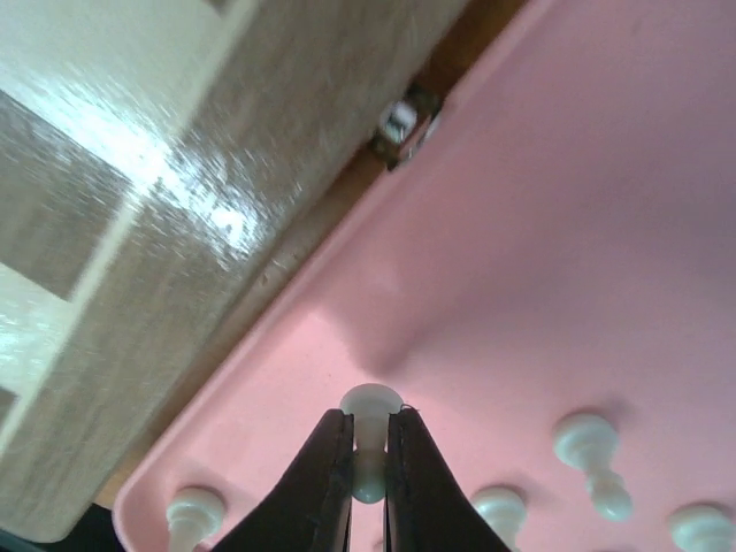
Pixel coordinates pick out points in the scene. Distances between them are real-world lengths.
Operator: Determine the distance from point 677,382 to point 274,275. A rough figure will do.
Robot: 0.10 m
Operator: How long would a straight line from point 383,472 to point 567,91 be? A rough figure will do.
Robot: 0.08 m
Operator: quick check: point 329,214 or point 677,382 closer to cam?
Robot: point 329,214
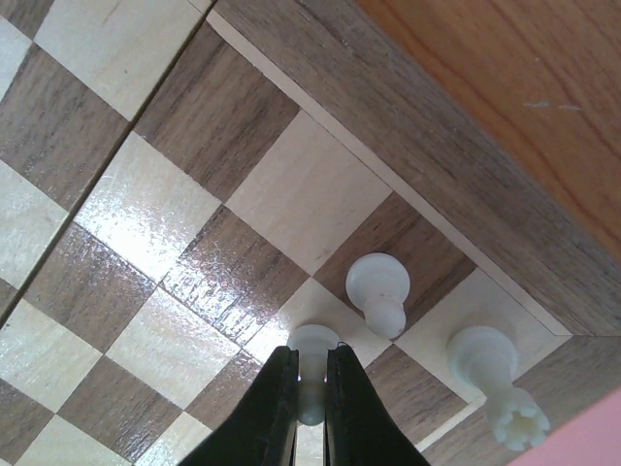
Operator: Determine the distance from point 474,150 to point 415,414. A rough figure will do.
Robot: 0.08 m
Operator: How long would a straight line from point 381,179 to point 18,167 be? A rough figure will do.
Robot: 0.09 m
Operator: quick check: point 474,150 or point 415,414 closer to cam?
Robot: point 474,150
